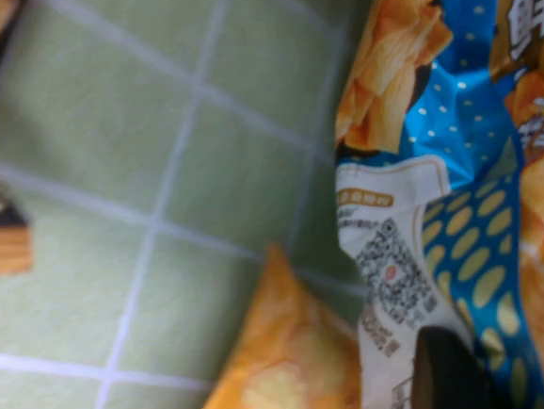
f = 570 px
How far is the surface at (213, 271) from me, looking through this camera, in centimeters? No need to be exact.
Approximately 18cm

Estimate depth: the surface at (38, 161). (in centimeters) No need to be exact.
Approximately 14cm

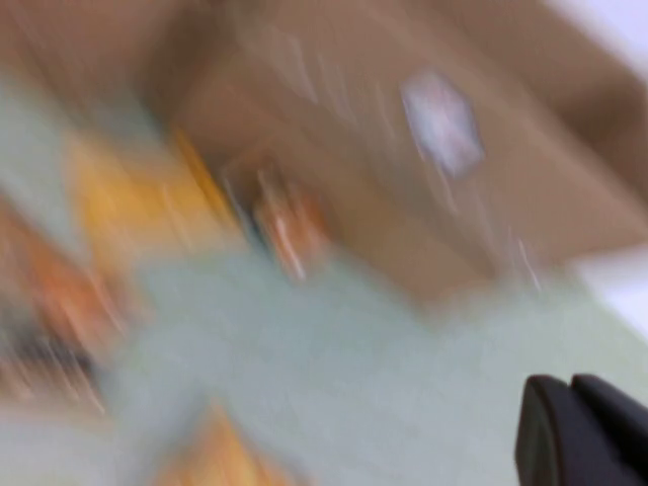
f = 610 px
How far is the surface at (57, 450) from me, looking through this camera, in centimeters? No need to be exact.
Approximately 29cm

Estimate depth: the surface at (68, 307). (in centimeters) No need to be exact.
Approximately 32cm

